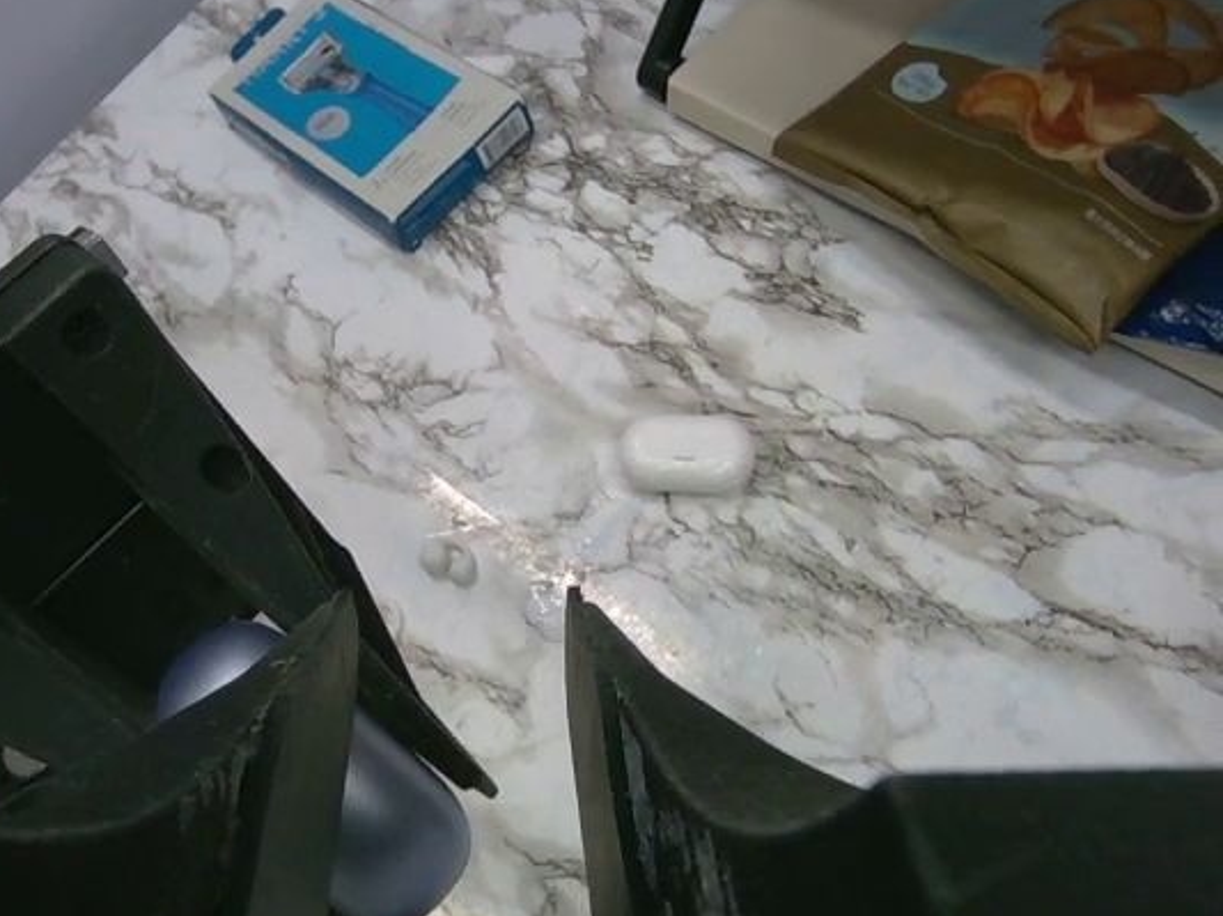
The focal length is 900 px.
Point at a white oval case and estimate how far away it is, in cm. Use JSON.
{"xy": [687, 455], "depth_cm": 44.3}
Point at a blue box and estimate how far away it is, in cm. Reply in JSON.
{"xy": [368, 109], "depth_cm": 56.1}
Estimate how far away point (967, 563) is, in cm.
41.9
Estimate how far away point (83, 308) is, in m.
0.15
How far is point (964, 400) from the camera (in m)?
0.45
